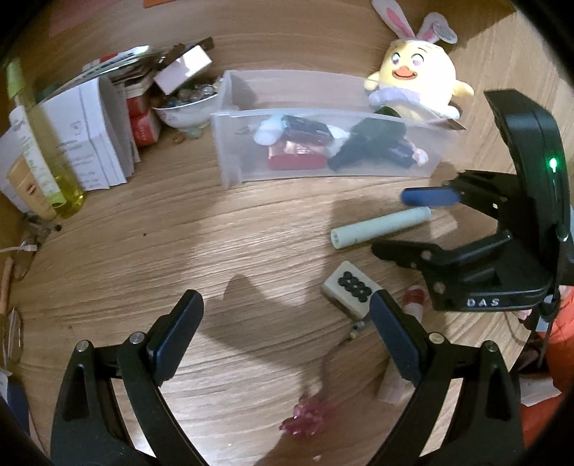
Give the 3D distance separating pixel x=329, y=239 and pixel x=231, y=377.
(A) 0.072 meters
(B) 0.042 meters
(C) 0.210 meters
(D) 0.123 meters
(D) 0.123 meters
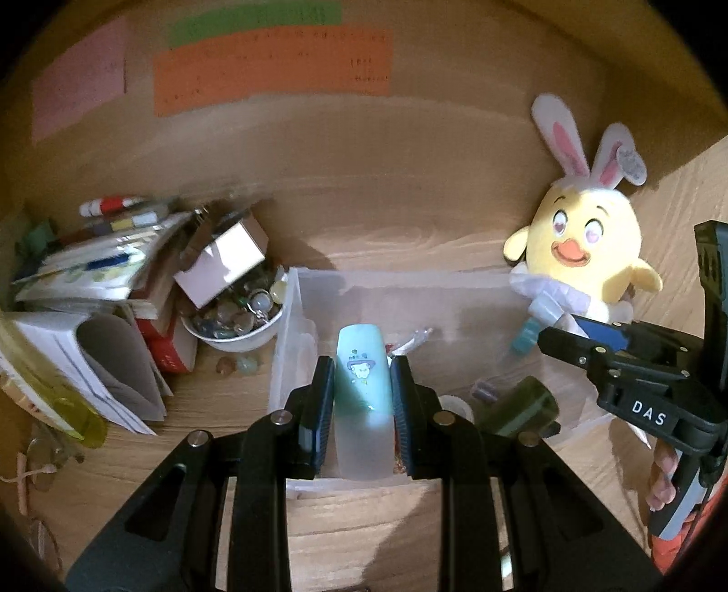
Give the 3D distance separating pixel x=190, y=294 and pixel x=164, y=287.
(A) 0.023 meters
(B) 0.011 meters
(A) 0.023 meters
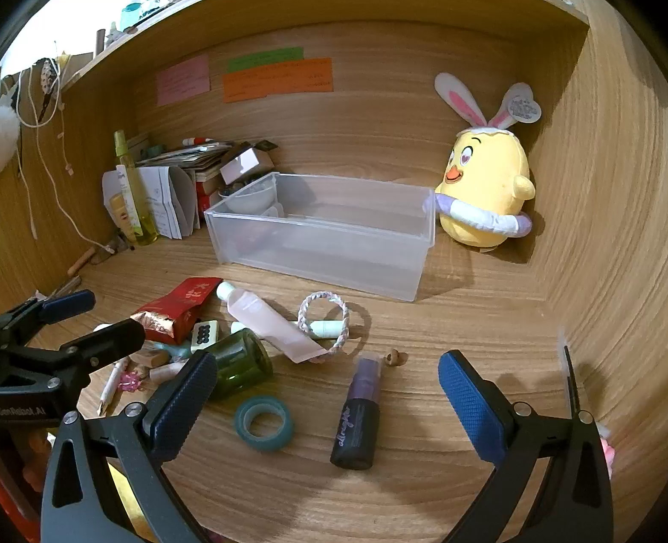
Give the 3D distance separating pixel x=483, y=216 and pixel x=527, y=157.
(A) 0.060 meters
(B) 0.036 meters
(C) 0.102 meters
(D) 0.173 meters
(D) 0.173 meters
